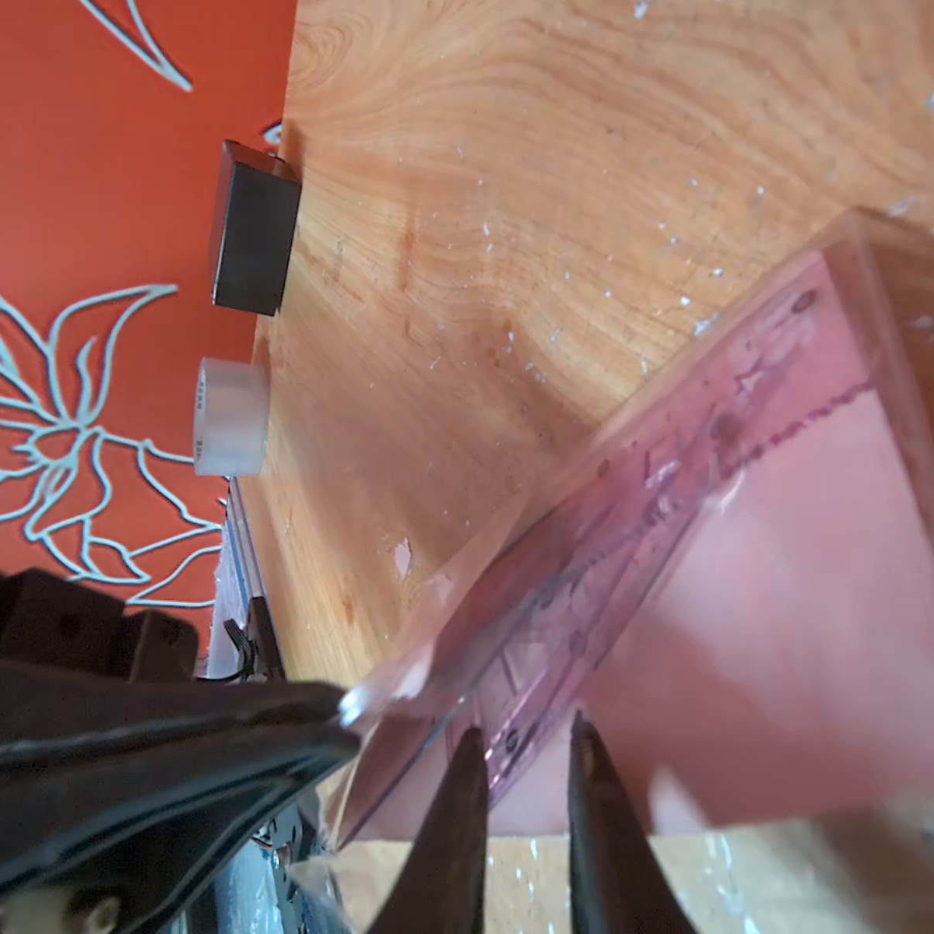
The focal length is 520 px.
Question for the scene: gripper goes 80 cm ahead in its facing direction — is the white roll still beyond it? Format: JSON
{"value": false}
What lateral offset do the fingertips have to make up to be aligned with the white roll? (Unit: cm) Format: JSON Positive means right.
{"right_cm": -24.8}
